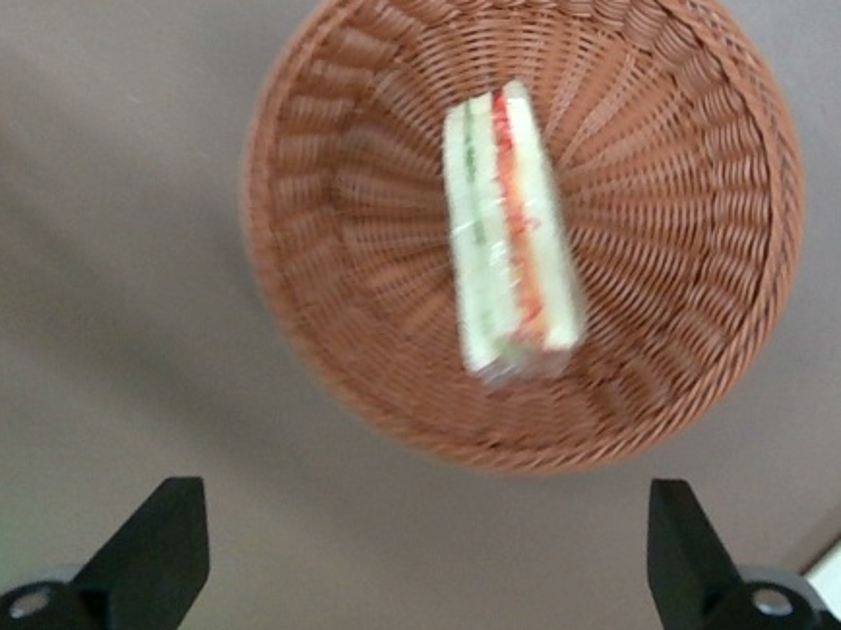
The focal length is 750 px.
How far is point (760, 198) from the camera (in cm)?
38.5
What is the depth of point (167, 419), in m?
0.516
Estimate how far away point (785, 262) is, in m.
0.381
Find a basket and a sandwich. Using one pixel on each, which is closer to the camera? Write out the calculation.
Basket: at (679, 123), depth ~ 41.1 cm
Sandwich: at (508, 235), depth ~ 35.4 cm
Depths: 35.4 < 41.1
Closer to the camera: sandwich
